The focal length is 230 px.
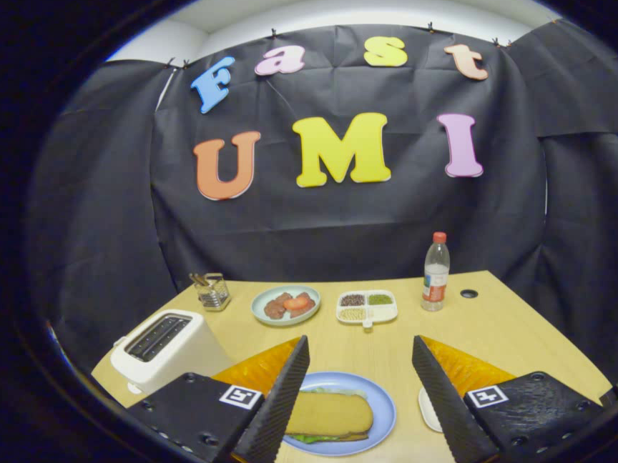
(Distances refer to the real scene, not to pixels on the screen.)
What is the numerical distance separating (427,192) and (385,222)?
0.212 m

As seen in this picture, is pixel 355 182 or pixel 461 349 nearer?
pixel 461 349

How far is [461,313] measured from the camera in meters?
0.450

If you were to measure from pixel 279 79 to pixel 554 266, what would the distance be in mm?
1530

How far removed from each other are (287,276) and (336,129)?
0.696 m

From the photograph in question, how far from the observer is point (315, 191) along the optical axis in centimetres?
87.0

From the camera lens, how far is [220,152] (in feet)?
2.986

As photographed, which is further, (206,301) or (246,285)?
(246,285)

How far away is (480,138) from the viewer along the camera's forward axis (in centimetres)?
65.3

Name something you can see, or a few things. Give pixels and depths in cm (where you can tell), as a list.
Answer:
- white tray [427, 411]
- white toaster [166, 348]
- blue plate [385, 411]: 21.8 cm
- red cap [440, 238]: 46.1 cm
- small metal holder [213, 290]: 64.4 cm

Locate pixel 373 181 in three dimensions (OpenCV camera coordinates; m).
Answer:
(0.234, -0.219, 0.818)

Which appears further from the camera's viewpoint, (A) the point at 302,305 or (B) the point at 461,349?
(A) the point at 302,305

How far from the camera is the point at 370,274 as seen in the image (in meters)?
0.876

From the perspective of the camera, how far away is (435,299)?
481mm

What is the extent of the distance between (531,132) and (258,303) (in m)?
1.309

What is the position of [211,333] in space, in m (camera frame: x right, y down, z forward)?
(-0.185, 0.194, 0.339)

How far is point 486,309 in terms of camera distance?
1.411ft

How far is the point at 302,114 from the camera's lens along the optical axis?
81.8 centimetres
